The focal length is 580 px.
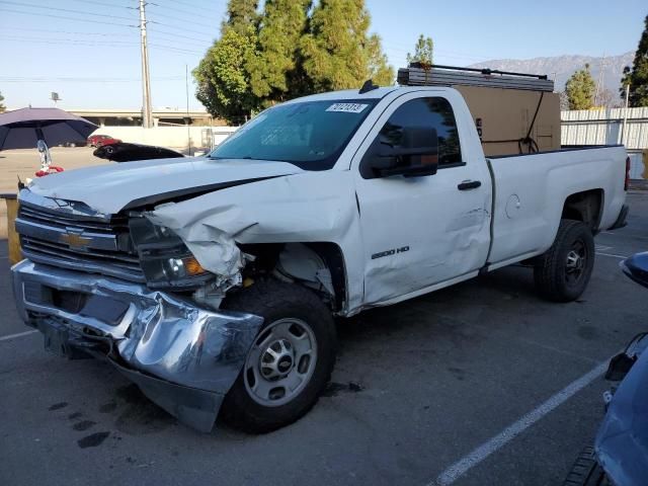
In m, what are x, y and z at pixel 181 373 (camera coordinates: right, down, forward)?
(-0.69, 0.63, 2.80)

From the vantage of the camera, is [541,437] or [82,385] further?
[82,385]

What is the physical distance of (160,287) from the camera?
9.53 feet

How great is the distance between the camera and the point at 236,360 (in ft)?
9.56

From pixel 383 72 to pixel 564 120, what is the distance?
8063 mm

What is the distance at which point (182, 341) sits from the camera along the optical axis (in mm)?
2812

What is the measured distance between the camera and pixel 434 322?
525 cm

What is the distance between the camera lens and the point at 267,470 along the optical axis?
2984mm

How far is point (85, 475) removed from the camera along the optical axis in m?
2.94

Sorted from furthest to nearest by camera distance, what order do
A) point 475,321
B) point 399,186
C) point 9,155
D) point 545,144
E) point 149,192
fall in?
point 9,155, point 545,144, point 475,321, point 399,186, point 149,192

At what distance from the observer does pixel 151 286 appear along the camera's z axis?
291cm

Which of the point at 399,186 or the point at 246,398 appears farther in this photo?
the point at 399,186

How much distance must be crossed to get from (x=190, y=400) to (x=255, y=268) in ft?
2.85

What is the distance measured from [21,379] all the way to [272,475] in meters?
2.18

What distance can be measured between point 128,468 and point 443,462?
166 centimetres

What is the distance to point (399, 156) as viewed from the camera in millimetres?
3803

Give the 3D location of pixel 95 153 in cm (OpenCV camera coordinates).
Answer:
(-218, -86, 552)

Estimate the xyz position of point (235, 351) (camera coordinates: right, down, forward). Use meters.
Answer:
(-0.45, 0.55, 2.90)

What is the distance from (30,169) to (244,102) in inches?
417

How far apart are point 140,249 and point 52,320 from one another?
2.85ft

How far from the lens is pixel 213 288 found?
9.73 feet

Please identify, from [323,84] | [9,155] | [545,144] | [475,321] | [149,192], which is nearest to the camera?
[149,192]

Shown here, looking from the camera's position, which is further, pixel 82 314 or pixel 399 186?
pixel 399 186
